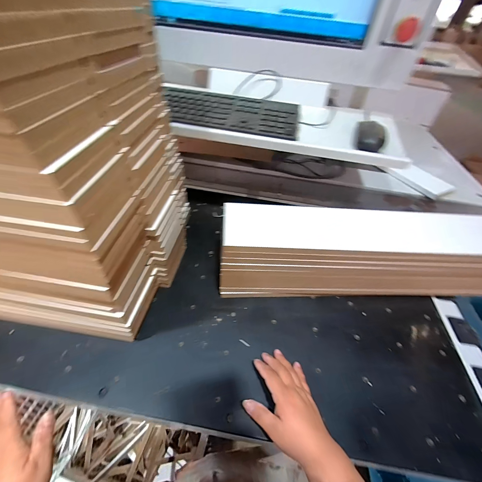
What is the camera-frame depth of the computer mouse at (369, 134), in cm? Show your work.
Edge pixels: (371, 120), (371, 152)
True size across the view ≈ 6.9 cm
Size in the image = 152 − 120 = 32 px
Focal length ≈ 240 px
Depth = focal length × true size ÷ size in the image = 240 × 6.9 ÷ 32 = 51.8 cm
